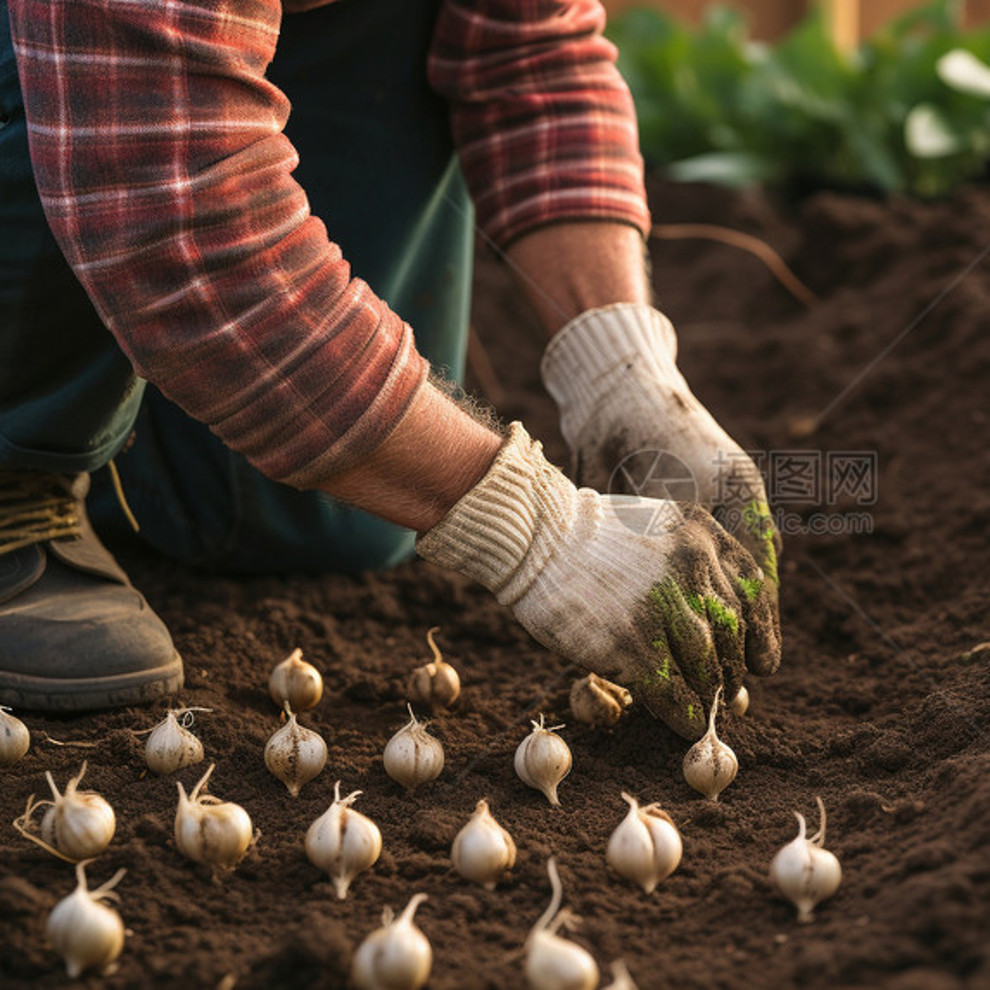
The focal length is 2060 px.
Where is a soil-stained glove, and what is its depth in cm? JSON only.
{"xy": [615, 583], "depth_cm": 109.5}
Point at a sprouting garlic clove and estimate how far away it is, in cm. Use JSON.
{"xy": [805, 868], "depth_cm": 98.0}
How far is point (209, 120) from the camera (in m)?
1.000
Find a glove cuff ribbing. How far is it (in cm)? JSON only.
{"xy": [505, 519], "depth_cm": 107.5}
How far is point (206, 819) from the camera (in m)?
1.017
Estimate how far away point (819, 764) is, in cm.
114.4
